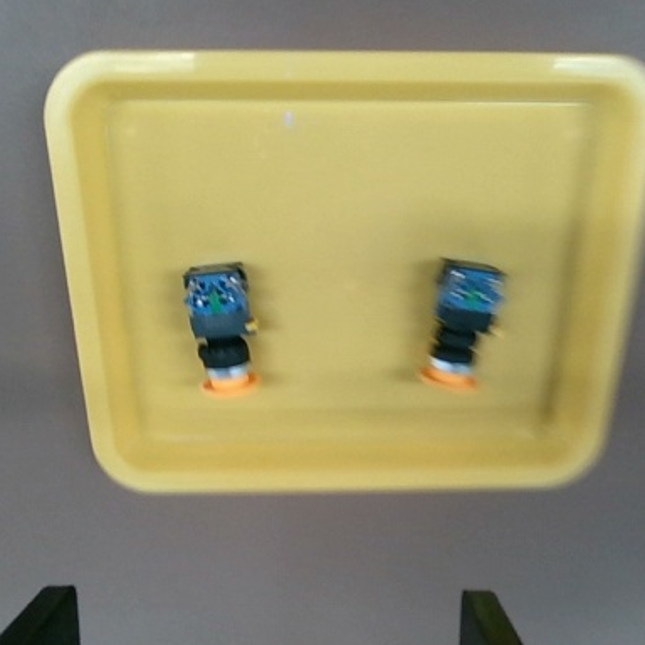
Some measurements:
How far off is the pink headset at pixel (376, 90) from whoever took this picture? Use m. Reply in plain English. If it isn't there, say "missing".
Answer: missing
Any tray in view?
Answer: yep
